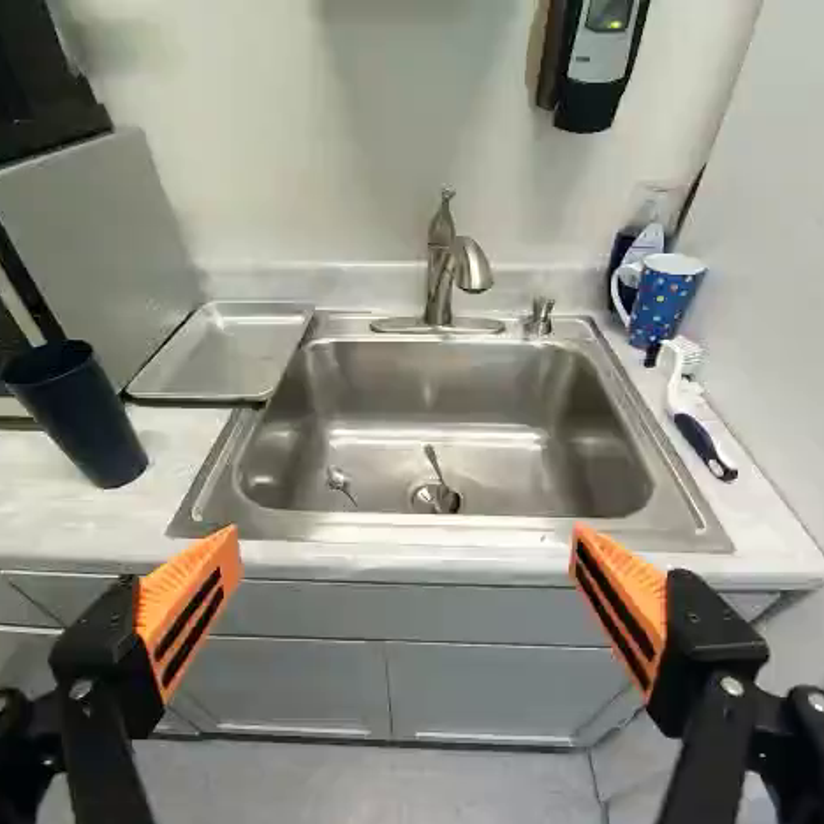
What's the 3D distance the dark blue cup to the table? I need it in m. 0.181m.
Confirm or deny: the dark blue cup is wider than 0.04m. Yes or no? Yes.
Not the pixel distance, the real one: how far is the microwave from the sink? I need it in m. 0.799m.
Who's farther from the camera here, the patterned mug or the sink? The patterned mug.
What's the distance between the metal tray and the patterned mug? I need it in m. 0.731m.
